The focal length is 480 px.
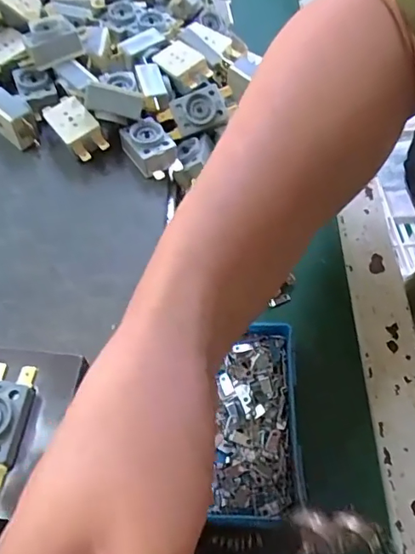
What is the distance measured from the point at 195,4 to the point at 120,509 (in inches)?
16.98

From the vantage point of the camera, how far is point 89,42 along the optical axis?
37.8 centimetres

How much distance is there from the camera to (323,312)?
0.346 meters

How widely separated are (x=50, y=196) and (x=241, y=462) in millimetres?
215

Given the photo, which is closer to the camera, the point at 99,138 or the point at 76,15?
the point at 99,138

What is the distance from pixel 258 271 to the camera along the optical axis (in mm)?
191

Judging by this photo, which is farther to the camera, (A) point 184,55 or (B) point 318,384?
(A) point 184,55

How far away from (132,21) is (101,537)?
40.4 cm

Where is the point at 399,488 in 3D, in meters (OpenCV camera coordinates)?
(0.109, 0.121, 0.265)

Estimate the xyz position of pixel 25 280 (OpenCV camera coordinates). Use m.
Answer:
(-0.113, 0.003, 0.306)

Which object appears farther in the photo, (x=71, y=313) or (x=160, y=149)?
(x=160, y=149)

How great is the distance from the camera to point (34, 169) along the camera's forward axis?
34.9cm

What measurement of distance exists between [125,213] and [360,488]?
242 millimetres

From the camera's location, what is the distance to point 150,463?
0.132 meters

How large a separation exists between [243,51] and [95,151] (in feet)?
0.543

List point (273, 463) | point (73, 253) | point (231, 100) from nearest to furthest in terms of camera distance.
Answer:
point (273, 463)
point (73, 253)
point (231, 100)

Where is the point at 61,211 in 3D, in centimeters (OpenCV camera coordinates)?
(-9.8, -4.4, 33.3)

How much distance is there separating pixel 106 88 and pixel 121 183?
2.39 inches

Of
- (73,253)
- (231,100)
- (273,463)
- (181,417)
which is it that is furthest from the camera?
(231,100)

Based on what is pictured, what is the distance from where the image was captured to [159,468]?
0.133 metres

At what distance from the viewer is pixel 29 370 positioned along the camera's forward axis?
245mm

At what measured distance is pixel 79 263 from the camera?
31.0cm

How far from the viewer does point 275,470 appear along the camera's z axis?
265mm
